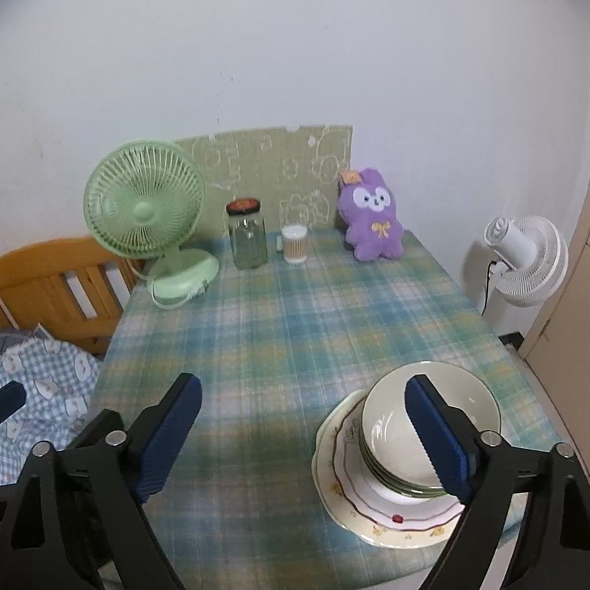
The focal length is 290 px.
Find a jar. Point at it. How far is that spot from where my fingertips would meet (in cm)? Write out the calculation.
Where the fingertips would meet: pixel (305, 379), depth ≈ 12.9 cm
Jar: pixel (245, 219), depth ≈ 55.5 cm
Ahead = object depth − fingertip depth = 55.5 − 12.9 = 42.6 cm
Right of the fingertips ≈ -11.4 cm
Down from the fingertips ≈ -19.5 cm
Distance = √(ahead² + right² + down²) = √(42.6² + (-11.4)² + (-19.5)²) = 48.2 cm
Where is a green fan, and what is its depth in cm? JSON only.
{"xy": [145, 195], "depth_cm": 38.5}
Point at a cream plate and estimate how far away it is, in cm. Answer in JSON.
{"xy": [337, 505], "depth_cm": 23.4}
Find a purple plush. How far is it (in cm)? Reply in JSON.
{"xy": [366, 206], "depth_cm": 60.5}
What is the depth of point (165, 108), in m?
0.48
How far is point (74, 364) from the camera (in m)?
0.69
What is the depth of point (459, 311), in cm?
49.9
